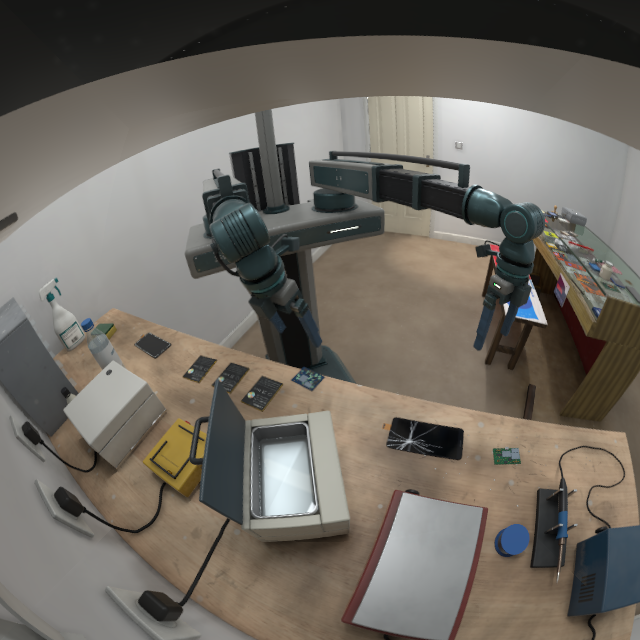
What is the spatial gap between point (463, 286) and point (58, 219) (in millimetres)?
2906

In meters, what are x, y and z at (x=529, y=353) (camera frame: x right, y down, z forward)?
(1.499, 0.240, 1.627)

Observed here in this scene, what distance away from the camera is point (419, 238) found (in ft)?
11.16

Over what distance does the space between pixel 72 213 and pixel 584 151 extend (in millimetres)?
4477

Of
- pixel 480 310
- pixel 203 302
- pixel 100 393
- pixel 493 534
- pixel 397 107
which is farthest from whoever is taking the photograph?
pixel 397 107

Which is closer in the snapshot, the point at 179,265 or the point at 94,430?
the point at 94,430

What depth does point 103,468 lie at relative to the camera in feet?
1.42

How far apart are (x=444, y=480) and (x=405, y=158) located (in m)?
0.63

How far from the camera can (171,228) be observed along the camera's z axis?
1.31 m

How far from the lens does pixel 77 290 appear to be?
887 mm

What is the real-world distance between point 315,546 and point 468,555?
0.23 meters

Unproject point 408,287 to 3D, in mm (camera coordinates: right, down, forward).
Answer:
(794, -292, 2441)

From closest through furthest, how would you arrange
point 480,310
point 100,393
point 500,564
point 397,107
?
point 500,564
point 100,393
point 480,310
point 397,107

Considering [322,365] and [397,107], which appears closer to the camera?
[322,365]

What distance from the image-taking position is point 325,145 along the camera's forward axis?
271.3 cm

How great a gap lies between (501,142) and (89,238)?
3770 millimetres

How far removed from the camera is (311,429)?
404mm

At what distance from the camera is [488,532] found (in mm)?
308

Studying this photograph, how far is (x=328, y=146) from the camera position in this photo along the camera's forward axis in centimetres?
278.4

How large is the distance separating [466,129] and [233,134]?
8.540ft

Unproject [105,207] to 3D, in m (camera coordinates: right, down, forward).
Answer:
(-0.945, -0.495, 0.924)

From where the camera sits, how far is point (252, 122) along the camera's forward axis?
64.18 inches

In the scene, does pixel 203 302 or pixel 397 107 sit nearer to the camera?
pixel 203 302
